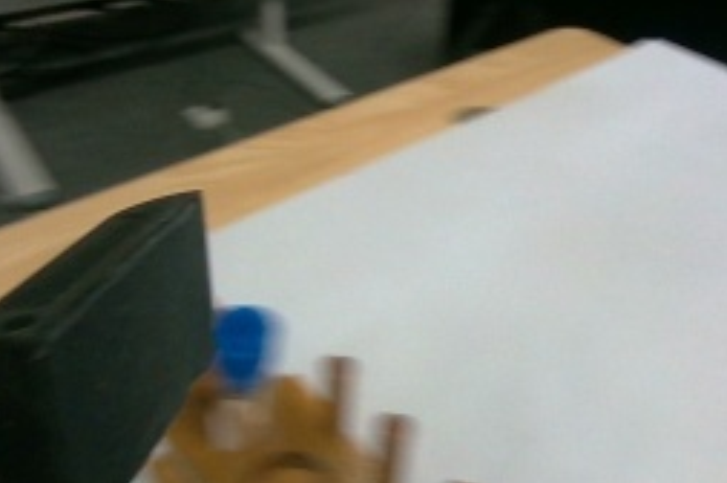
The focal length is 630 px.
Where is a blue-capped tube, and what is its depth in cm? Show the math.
Location: (242, 352)
Endpoints: (217, 375), (266, 380)
Size in pixels = √((266 - 217)² + (380 - 375)²) = 49 px
Physical size ≈ 1.2 cm
Distance = focal length · physical size / size in pixels = 630 · 1.2 / 49 = 15.4 cm
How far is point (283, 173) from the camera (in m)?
0.440
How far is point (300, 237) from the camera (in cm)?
36.1
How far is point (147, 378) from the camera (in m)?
0.076
